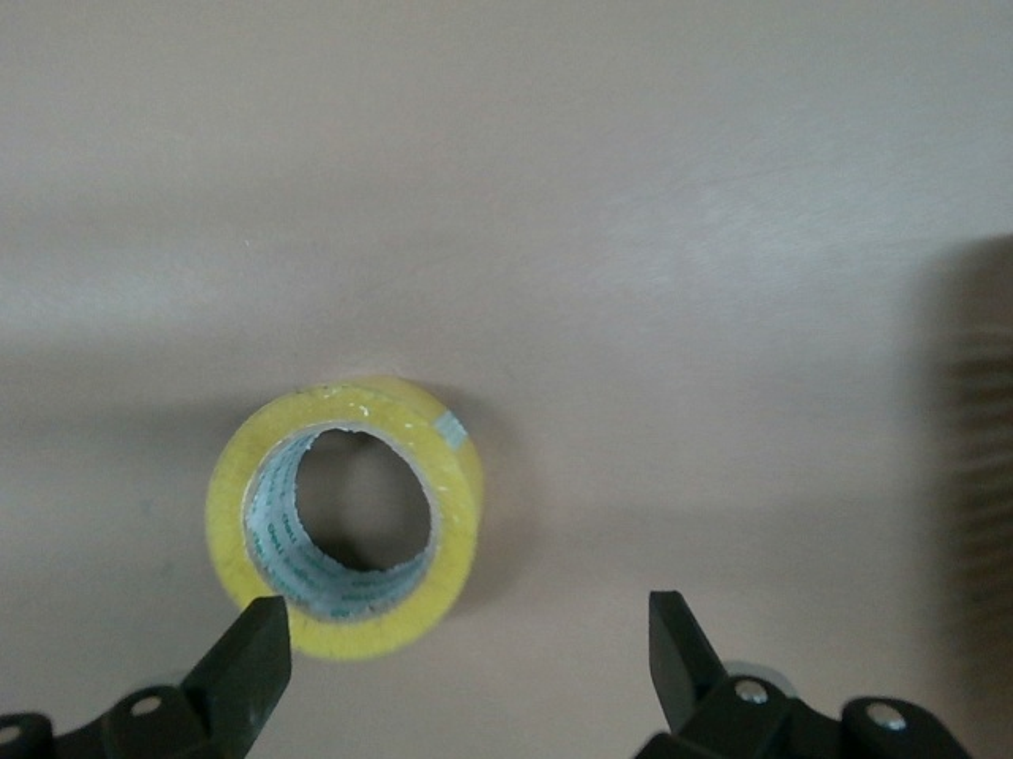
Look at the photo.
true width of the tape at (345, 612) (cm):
10.5
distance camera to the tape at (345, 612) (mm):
240
